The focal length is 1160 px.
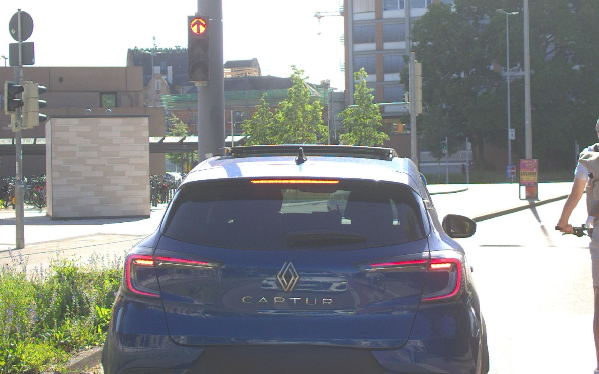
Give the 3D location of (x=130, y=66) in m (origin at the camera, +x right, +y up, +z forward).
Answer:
(-10.20, 7.23, 70.04)

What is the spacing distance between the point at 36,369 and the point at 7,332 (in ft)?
1.67

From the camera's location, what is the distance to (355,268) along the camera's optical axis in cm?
497

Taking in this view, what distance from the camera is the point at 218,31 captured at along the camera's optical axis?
1413cm

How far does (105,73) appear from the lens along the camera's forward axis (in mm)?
69674

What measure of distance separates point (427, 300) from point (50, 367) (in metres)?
3.68

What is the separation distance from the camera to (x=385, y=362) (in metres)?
4.91

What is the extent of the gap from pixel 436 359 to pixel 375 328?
0.94 feet

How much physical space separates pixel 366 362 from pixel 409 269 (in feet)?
1.44

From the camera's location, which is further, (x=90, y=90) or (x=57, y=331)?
(x=90, y=90)

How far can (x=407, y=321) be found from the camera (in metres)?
4.93

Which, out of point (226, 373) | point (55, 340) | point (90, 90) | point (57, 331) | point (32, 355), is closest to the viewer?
point (226, 373)

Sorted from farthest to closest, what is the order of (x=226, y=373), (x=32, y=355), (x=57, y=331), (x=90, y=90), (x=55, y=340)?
(x=90, y=90) → (x=57, y=331) → (x=55, y=340) → (x=32, y=355) → (x=226, y=373)

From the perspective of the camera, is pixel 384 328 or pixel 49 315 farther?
pixel 49 315

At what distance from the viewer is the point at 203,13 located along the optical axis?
46.1ft

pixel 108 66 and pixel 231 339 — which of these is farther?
pixel 108 66

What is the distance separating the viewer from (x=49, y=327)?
912 cm

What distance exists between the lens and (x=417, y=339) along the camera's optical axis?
4.94m

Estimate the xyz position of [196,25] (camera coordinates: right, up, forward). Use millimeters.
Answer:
(-1243, 1946, 14065)

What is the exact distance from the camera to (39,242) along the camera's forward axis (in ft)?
76.8

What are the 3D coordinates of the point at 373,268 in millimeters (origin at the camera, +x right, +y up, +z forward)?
(317, -346, 4970)

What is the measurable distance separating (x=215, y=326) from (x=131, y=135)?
91.5 ft

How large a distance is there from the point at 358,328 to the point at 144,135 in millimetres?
28045
